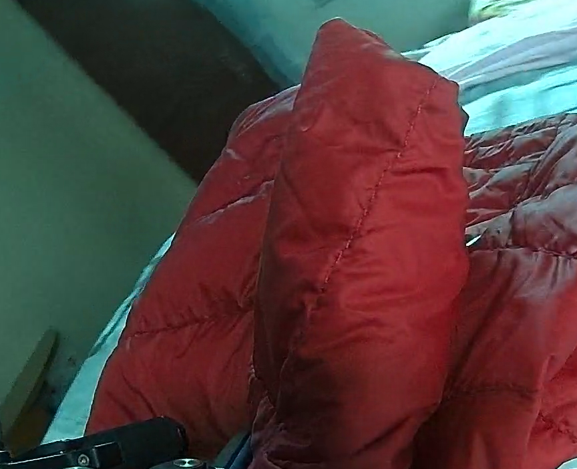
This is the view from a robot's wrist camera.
For this photo, is the spot at pixel [254, 40] or the spot at pixel [177, 111] closer to the camera? Answer in a sentence. Answer: In the depth comparison of the spot at pixel [254, 40] and the spot at pixel [177, 111], the closer one is the spot at pixel [254, 40].
For this photo, is the dark cabinet located at [145, 27] or the spot at pixel [119, 170] closer to the camera? Answer in a sentence. Answer: In the depth comparison of the dark cabinet located at [145, 27] and the spot at pixel [119, 170], the closer one is the dark cabinet located at [145, 27].
For this photo, is the spot at pixel [141, 191] or the spot at pixel [91, 317] closer to the camera? Answer in a sentence. Answer: In the depth comparison of the spot at pixel [141, 191] and the spot at pixel [91, 317], the closer one is the spot at pixel [91, 317].
For this photo, is the spot at pixel [103, 79] or the spot at pixel [7, 156] closer to the camera? Answer in a sentence. Answer: In the depth comparison of the spot at pixel [103, 79] and the spot at pixel [7, 156], the closer one is the spot at pixel [7, 156].
Could you work out the distance between the dark cabinet located at [145, 27] and the spot at pixel [177, 111]? Answer in a sentence. Answer: The straight-line distance between the dark cabinet located at [145, 27] and the spot at pixel [177, 111] is 0.49m.
How far do you reckon the spot at pixel [141, 191] is from the spot at pixel [7, 156]? Answer in a sentence. Answer: The distance separating the spot at pixel [141, 191] and the spot at pixel [7, 156] is roughly 0.76m.
